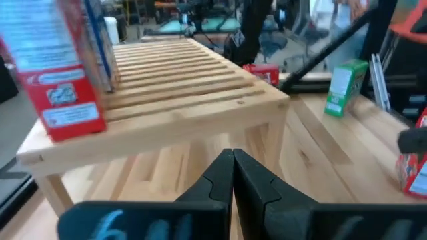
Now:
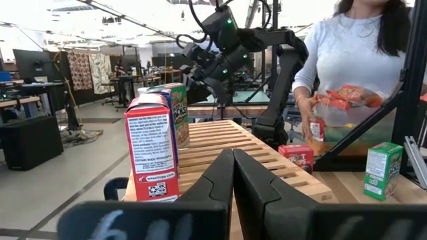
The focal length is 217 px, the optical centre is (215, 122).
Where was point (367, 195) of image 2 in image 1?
[328, 113]
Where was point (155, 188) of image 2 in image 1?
[57, 92]
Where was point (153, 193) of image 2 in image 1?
[56, 99]
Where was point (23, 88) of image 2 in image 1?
out of view
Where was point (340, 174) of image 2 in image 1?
[305, 96]
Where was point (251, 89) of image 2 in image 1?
[223, 15]
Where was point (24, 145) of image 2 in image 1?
out of view
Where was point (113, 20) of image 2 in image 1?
out of view
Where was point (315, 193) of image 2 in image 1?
[270, 100]
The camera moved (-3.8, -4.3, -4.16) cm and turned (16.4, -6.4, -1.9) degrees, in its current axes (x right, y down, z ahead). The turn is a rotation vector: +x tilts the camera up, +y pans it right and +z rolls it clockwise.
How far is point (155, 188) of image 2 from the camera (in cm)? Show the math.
Match in image 1: (57, 92)
Lens distortion: small
Without the rotation = (57, 92) rotated by (-16.4, 6.4, 1.9) degrees = (92, 150)
Parallax in x = 92 - 155 = -63 px
Pixels from centre = 92 - 215 = -123 px
Depth = (focal length * move right - pixels from centre * move ahead) / parallax = (217 * (-3.8) - (-123) * (-4.16)) / (-63) = (-824.6 - 511.68) / (-63) = -1336.28 / (-63) = 21.2 cm
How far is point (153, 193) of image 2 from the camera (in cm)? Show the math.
Match in image 1: (56, 99)
Lens distortion: small
Without the rotation = (56, 99) rotated by (-16.4, 6.4, 1.9) degrees = (89, 157)
Parallax in x = 89 - 153 = -64 px
Pixels from centre = 89 - 215 = -126 px
Depth = (focal length * move right - pixels from centre * move ahead) / parallax = (217 * (-3.8) - (-126) * (-4.16)) / (-64) = (-824.6 - 524.16) / (-64) = -1348.76 / (-64) = 21.1 cm
